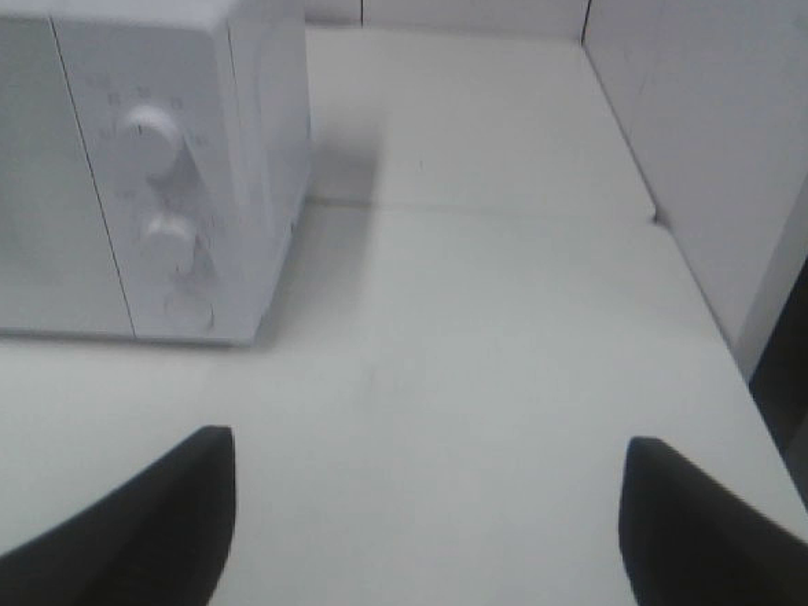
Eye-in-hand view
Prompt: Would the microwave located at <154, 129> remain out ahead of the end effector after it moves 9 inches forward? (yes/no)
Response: yes

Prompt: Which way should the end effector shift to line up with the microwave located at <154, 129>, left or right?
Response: left

